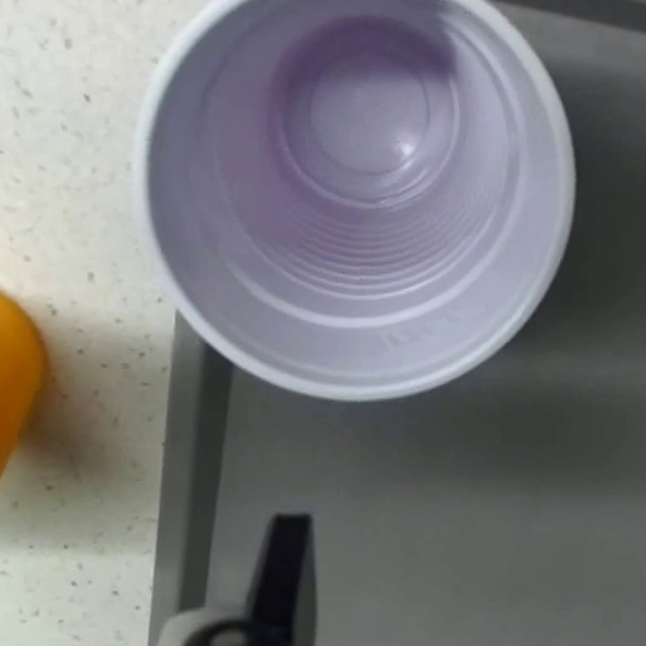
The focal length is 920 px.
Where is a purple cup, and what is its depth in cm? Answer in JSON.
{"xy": [355, 161], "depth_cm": 30.3}
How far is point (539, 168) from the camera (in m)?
0.204
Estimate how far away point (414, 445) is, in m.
0.359
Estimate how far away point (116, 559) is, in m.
0.390
